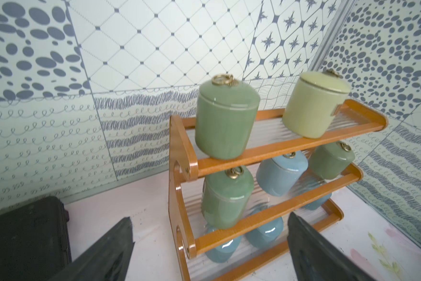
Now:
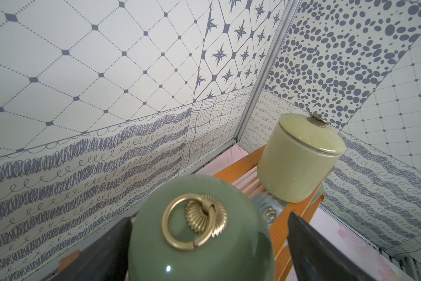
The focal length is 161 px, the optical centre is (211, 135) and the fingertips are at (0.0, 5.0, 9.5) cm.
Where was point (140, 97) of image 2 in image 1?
[205, 68]
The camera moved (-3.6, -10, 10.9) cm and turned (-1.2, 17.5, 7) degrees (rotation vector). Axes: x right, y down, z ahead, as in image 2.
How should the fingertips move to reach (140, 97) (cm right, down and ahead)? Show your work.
Same point in image 1: (205, 68)
Lens distortion: small, but non-square pixels can throw off triangulation
Depth by eye ≈ 29.3 cm
Right of the camera ≈ -12.9 cm
Down from the camera ≈ -6.4 cm
From the fingertips = (right, down, depth) − fingertips = (-12.9, -6.4, 29.3) − (0.0, 5.0, 9.5) = (-12.9, -11.4, 19.8) cm
Would closing now pinch that exact spot? no
